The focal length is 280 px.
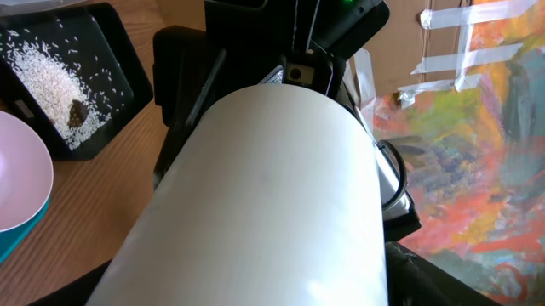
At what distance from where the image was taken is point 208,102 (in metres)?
0.118

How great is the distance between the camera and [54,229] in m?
0.358

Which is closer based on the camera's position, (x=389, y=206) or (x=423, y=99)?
(x=389, y=206)

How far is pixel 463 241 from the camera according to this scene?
1479 millimetres

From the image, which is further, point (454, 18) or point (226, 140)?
point (454, 18)

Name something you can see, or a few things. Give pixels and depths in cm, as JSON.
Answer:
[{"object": "black tray", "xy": [119, 69], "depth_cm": 53.5}]

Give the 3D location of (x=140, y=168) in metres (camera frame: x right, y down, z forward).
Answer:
(-0.269, 0.030, 0.561)

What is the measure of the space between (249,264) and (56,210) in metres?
0.426

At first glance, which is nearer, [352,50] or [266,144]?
[266,144]

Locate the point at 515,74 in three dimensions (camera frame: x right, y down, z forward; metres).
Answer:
(0.809, -0.267, 0.913)

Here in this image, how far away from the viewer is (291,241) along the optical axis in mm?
57

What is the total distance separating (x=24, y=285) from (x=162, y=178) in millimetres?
359

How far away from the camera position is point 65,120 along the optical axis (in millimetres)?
392

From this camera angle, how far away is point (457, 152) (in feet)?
3.677

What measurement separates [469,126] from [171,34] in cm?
120.3

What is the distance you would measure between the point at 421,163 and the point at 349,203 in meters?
1.246

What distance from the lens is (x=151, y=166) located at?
1.968 feet

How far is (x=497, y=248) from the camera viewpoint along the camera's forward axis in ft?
4.974
